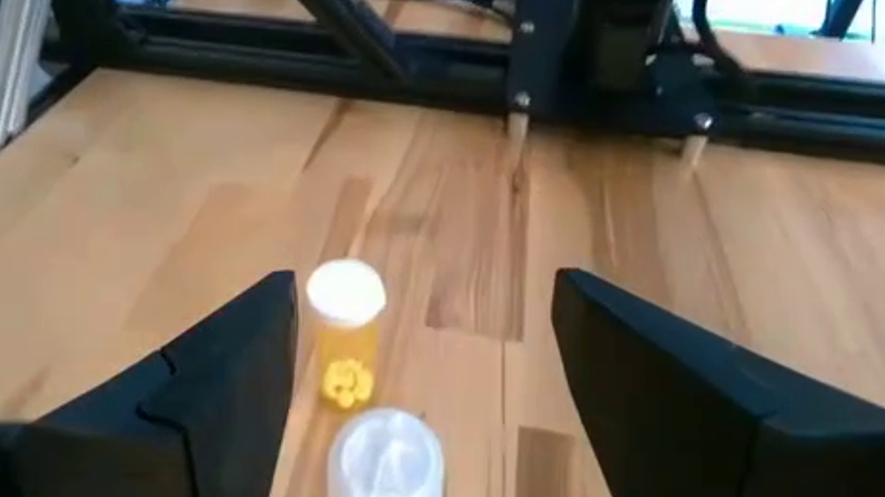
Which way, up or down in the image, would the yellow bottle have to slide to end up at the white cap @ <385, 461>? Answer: Down.
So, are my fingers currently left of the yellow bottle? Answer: No.
